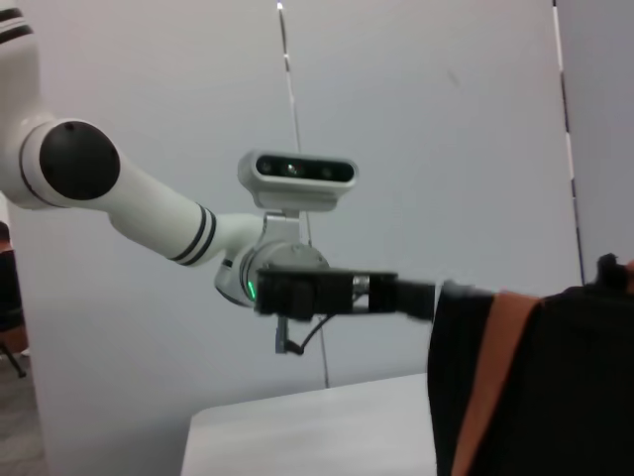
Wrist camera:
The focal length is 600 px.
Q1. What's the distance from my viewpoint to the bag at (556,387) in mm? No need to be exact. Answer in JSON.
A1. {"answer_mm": 264}

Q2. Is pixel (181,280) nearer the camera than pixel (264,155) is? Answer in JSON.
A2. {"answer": false}

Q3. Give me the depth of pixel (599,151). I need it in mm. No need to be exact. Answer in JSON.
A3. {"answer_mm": 863}

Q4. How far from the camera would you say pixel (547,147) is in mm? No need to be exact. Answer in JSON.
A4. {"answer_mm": 908}

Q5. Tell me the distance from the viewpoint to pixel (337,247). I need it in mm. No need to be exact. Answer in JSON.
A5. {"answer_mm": 865}

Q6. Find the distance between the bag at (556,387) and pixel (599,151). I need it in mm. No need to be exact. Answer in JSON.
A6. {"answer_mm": 692}

